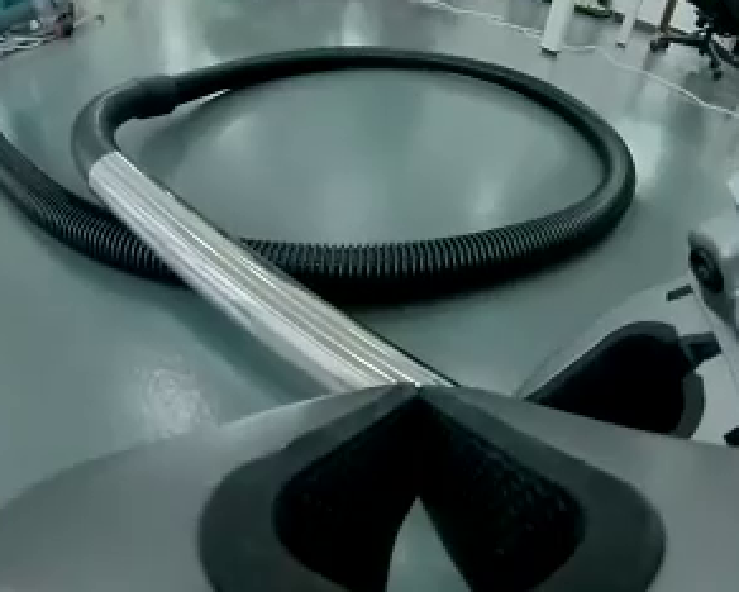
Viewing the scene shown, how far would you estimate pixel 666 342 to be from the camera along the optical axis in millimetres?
140

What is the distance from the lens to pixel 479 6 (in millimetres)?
1510

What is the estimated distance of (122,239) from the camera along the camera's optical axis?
0.250 metres

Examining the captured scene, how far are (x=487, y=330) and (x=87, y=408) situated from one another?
9.72 inches

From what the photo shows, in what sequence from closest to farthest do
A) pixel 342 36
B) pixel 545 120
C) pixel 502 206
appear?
pixel 502 206 < pixel 545 120 < pixel 342 36

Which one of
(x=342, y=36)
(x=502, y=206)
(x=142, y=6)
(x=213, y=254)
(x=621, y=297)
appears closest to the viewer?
(x=213, y=254)

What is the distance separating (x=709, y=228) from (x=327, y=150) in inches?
14.13

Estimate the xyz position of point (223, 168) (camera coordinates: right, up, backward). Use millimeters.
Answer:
(-145, 120, -351)

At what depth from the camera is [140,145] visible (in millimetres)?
369

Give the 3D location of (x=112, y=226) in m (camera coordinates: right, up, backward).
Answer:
(-0.188, 0.042, -0.253)

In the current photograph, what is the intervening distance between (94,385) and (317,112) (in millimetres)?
388

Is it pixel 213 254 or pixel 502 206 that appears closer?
pixel 213 254

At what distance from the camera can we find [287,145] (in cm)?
38.9

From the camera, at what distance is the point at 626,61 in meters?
1.057

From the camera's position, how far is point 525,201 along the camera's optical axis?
1.176 feet

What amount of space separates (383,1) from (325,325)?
1576mm

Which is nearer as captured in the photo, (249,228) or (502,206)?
(249,228)

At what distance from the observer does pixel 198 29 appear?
2.383 feet

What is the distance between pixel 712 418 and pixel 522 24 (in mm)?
1713

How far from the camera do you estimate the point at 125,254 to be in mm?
250

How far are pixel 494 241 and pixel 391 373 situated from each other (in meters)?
0.145

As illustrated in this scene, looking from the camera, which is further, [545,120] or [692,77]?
[692,77]

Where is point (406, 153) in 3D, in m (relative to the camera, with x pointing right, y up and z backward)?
(0.039, 0.158, -0.401)
